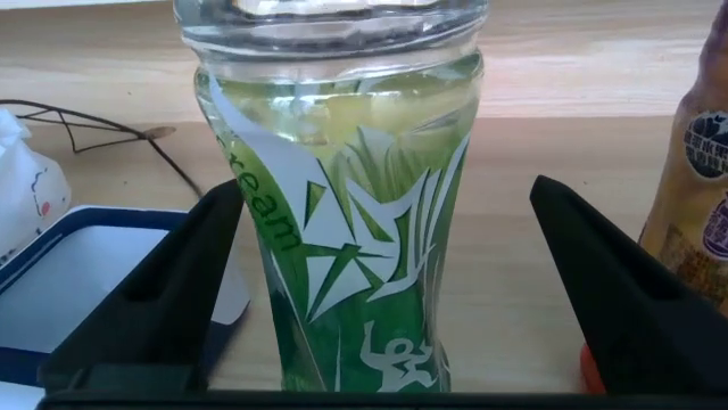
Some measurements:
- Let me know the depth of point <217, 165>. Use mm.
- 442 mm
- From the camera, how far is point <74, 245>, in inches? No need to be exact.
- 8 in
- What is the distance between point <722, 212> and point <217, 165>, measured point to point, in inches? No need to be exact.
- 17 in
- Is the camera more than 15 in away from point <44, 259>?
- Nope
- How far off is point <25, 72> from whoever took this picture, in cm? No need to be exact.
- 45 cm
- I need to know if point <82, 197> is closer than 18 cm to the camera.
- Nope
